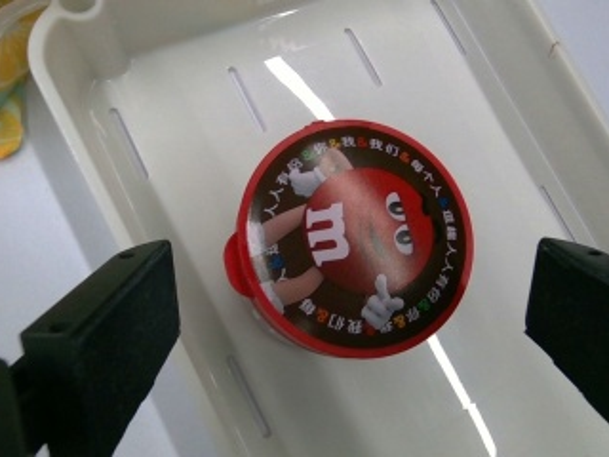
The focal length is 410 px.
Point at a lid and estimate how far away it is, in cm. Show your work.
Position in the image: (347, 256)
Opposite edges: (242, 201), (467, 279)
Span in the image = sqrt((467 - 242)**2 + (279 - 201)**2) = 238 px
Physical span ~ 6.3 cm
Distance = focal length * physical span / span in the image = 410 * 6.3 / 238 = 10.9 cm
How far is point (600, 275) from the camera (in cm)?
7.4
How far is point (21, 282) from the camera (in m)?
0.159
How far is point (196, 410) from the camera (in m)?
0.161
